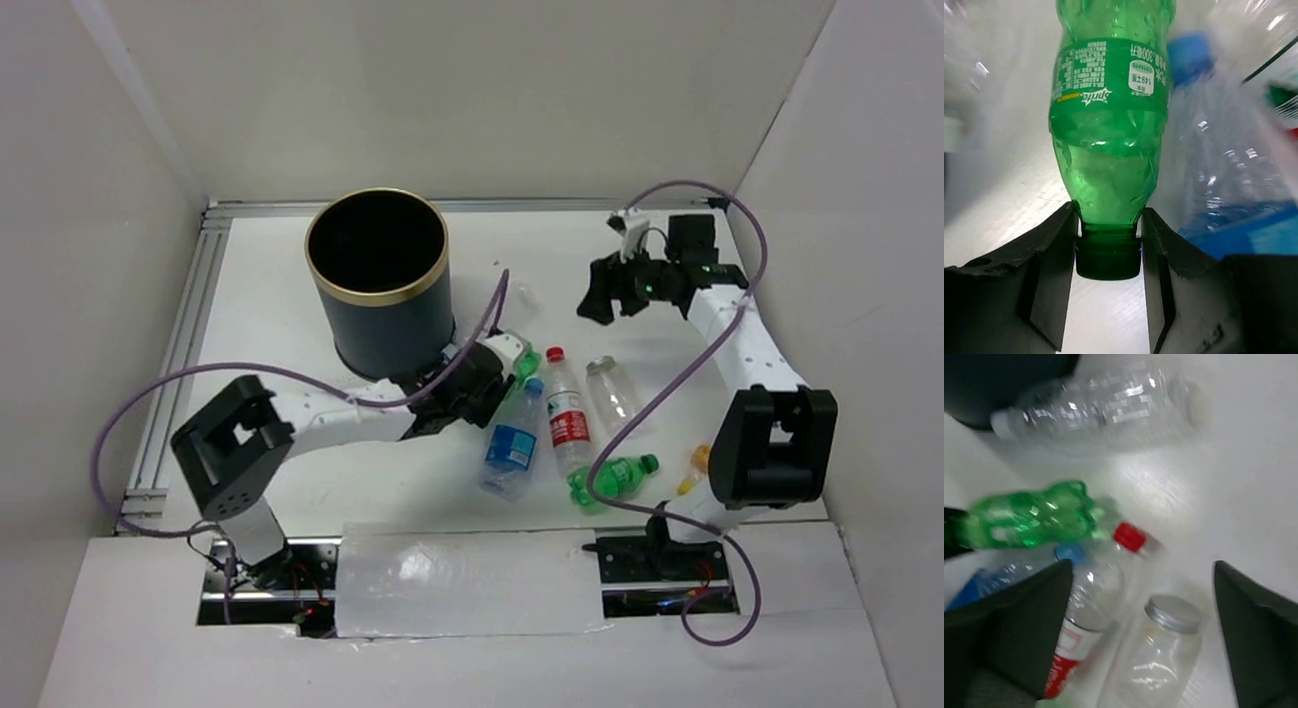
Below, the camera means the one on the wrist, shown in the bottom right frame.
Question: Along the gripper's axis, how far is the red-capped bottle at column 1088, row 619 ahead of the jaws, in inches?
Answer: Around 1.4 inches

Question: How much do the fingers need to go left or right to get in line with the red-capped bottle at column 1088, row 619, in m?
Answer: 0.061 meters to the left

